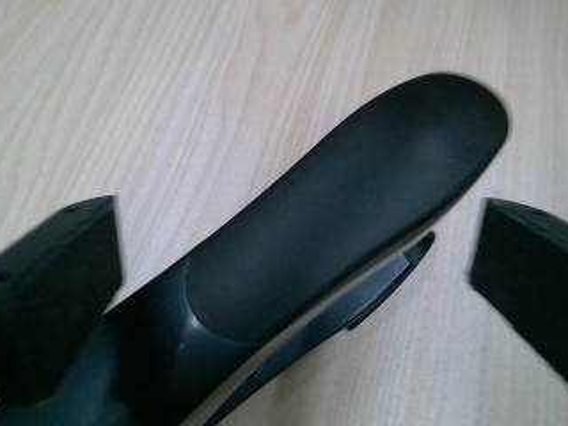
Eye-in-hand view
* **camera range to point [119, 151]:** 21cm
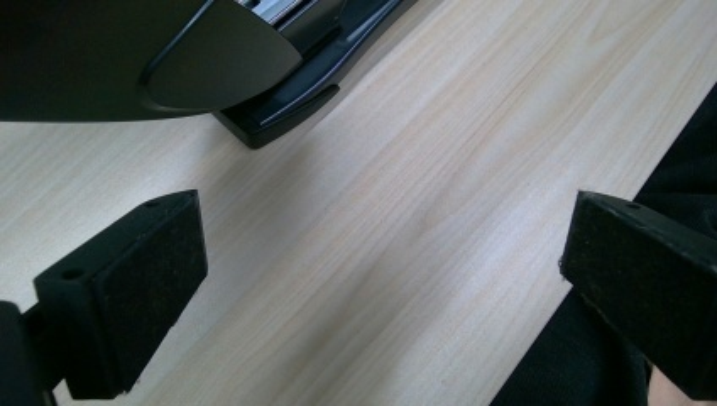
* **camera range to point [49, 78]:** 7cm
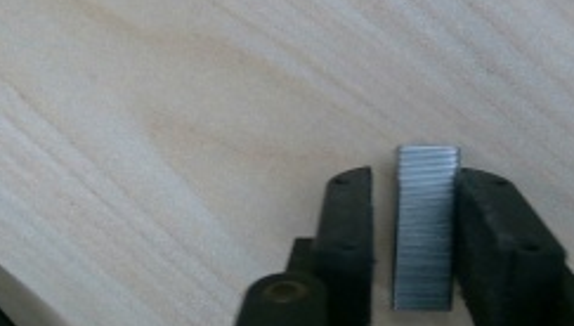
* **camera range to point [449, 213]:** 9cm
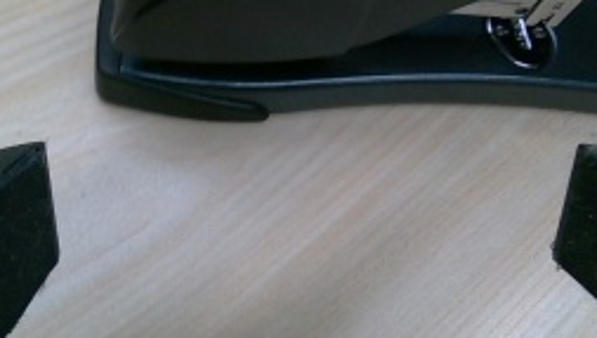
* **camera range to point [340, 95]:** 16cm
